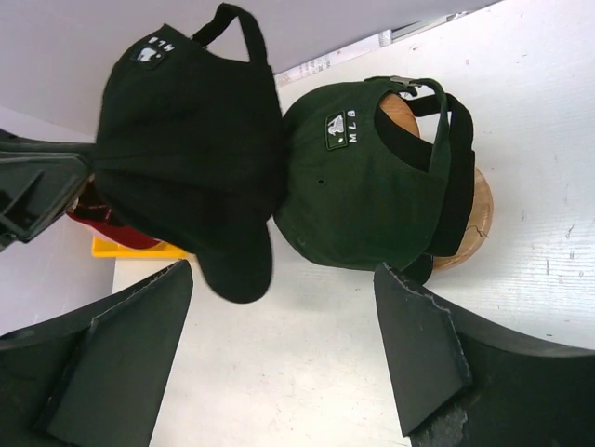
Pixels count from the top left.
- With zero at the image's left edge, would a horizontal ruler reading at the green cap at [360, 209] exceed one at the hat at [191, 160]? Answer in JSON.
- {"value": "yes"}
- If the image were rotated 180 degrees, which side of the hat would the green cap at [360, 209] be on, left or right? Answer in JSON.
- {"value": "left"}
